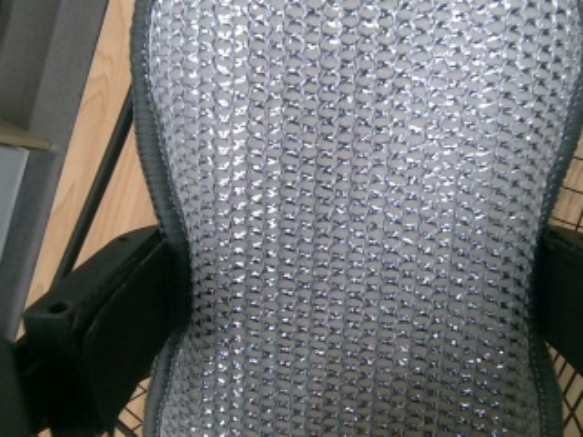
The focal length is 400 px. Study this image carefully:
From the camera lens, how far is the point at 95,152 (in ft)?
0.981

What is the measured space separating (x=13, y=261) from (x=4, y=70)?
64.3 cm

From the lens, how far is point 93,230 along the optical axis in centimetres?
30.2

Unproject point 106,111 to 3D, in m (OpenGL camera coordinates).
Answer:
(-0.135, 0.078, -0.293)

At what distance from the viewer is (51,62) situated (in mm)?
1227

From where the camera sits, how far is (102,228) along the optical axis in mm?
298

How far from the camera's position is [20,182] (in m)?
1.151

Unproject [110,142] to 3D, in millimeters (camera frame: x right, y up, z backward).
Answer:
(-132, 55, -292)

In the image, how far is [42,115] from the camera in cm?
124.6

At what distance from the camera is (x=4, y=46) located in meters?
1.326

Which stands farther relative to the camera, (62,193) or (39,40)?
(39,40)

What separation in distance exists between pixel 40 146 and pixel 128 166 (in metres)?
1.111

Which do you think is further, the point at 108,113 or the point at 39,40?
the point at 39,40

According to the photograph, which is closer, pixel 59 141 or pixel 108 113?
pixel 108 113

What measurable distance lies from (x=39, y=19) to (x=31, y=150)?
0.439 m

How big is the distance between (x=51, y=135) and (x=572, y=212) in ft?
4.542

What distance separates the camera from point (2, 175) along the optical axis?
110.6 cm
